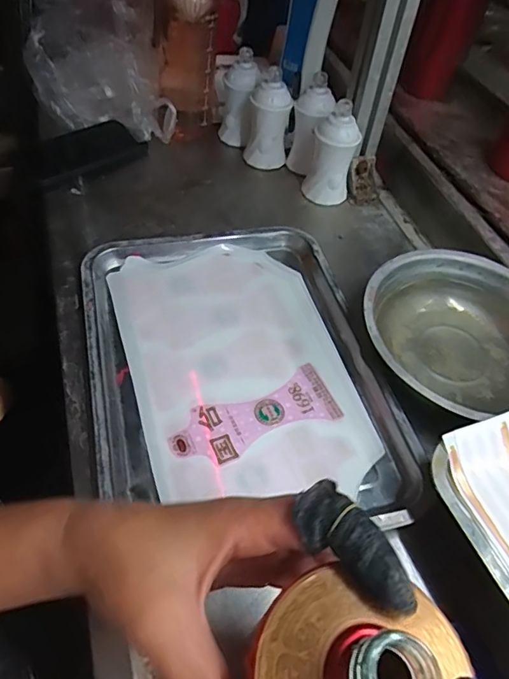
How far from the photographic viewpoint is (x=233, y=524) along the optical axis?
212 mm

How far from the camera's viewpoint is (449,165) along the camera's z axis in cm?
68.2

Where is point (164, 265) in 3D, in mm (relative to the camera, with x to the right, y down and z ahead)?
(-98, -80, 534)

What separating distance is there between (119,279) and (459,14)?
24.81 inches

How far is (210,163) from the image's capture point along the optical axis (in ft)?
2.216

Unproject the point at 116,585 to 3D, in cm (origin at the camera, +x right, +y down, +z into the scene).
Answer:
(-5.6, 9.9, 19.9)

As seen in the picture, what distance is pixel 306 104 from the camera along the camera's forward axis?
0.625m

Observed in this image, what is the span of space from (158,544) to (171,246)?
385mm

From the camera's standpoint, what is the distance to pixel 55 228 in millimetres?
554

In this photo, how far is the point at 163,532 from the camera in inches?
8.49

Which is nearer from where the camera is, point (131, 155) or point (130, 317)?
point (130, 317)

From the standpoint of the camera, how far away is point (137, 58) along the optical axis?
0.655 m

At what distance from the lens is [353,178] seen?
0.649 meters

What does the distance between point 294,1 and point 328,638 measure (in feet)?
2.699

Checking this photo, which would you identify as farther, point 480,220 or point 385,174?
point 385,174

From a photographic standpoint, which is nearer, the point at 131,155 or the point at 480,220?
the point at 480,220

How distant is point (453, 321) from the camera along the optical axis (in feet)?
1.674

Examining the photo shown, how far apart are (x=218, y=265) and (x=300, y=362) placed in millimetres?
148

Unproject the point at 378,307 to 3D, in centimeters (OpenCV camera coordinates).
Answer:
(12.7, -3.3, 50.2)

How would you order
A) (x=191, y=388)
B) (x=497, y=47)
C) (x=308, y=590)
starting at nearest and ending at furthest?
(x=308, y=590) < (x=191, y=388) < (x=497, y=47)

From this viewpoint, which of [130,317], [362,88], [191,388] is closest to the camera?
[191,388]

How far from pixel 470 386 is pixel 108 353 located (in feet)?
1.125

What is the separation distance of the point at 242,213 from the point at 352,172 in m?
0.158
